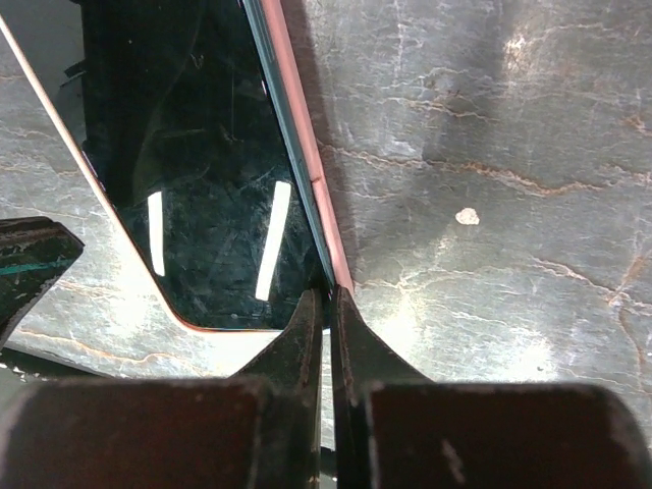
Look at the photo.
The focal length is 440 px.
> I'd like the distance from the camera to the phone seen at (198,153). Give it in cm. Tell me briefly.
Maybe 13.4 cm.
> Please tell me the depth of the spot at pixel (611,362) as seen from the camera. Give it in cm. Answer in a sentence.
I'd say 15.5 cm.
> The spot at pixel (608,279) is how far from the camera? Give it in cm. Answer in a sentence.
It's roughly 13.7 cm from the lens.
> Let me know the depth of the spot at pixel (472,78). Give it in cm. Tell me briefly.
Around 11.5 cm.
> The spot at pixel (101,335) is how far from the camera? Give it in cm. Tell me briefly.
Close to 21.8 cm.
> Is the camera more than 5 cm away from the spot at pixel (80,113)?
yes
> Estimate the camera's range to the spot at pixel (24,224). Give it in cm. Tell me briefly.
Estimated at 13.2 cm.
